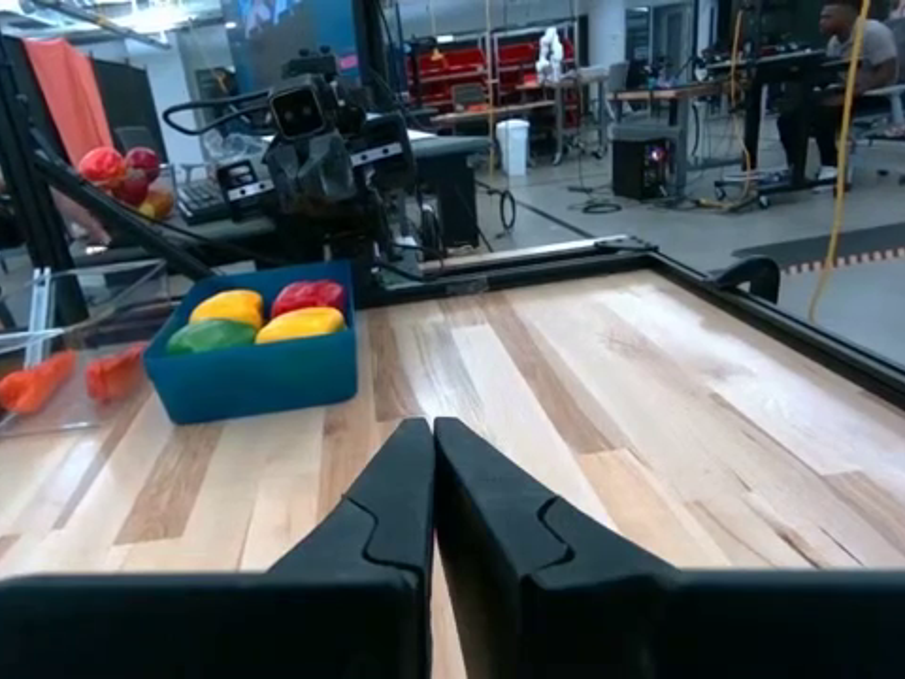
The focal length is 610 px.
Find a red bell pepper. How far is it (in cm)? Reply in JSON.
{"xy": [310, 293], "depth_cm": 62.3}
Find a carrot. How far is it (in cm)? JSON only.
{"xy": [29, 385], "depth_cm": 53.4}
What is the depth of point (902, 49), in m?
3.75
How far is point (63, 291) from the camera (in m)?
0.69
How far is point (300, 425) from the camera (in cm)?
51.1
